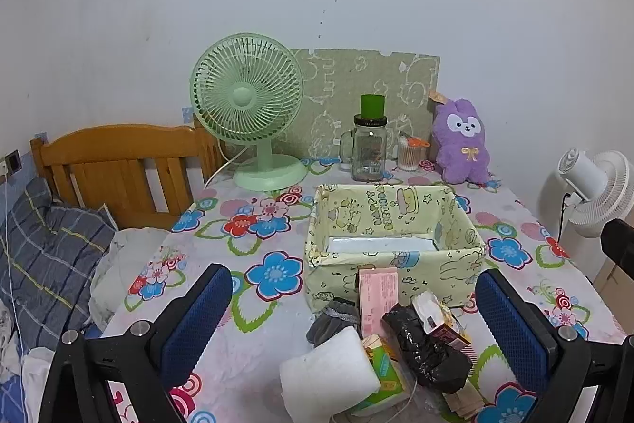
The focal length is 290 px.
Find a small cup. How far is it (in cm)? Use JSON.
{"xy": [411, 154], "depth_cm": 70.3}
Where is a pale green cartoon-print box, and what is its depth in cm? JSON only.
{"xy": [392, 230], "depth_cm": 44.2}
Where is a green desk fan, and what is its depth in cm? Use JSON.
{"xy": [248, 107], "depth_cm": 48.6}
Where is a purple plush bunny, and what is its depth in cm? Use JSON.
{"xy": [460, 143], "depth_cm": 65.0}
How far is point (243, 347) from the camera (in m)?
0.275
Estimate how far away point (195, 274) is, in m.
0.370
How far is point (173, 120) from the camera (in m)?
0.706
